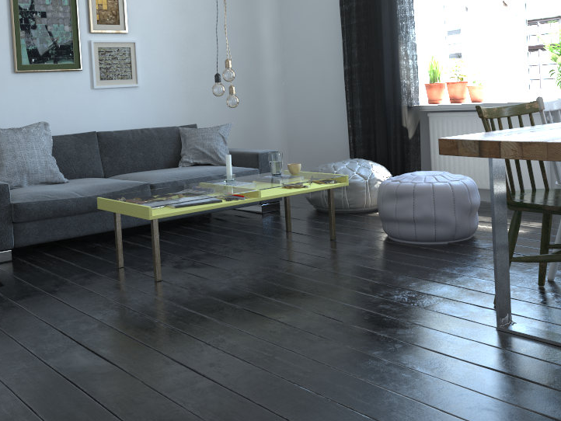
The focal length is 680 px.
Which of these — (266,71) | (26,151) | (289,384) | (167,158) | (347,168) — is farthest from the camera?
(266,71)

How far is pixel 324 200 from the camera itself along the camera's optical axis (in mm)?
5231

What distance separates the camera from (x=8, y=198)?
4.10 meters

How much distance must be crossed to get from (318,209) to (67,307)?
8.46 ft

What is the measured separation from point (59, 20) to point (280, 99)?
242cm

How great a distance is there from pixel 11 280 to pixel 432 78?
12.3ft

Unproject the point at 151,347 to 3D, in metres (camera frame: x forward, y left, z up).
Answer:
(2.63, 0.49, -0.51)

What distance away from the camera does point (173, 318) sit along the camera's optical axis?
295cm

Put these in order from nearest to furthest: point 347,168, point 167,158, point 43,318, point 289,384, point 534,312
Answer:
point 289,384 → point 534,312 → point 43,318 → point 347,168 → point 167,158

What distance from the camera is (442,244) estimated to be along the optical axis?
4.09 metres

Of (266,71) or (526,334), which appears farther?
(266,71)

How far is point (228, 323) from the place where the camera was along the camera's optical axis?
2861 mm

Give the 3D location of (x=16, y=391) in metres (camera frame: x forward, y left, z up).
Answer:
(2.29, 0.86, -0.59)

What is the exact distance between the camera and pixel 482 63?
5.68 m

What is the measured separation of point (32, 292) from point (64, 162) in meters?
1.79

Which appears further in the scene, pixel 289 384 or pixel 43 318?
pixel 43 318

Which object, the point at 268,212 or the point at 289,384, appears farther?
the point at 268,212

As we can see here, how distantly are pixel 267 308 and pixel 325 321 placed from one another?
30 centimetres

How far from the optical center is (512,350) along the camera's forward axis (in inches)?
96.8

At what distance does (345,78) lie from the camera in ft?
19.9

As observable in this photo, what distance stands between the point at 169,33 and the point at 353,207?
7.66 feet

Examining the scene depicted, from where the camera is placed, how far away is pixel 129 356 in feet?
8.38

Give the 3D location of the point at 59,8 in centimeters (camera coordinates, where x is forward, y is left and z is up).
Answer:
(531, 179, 163)
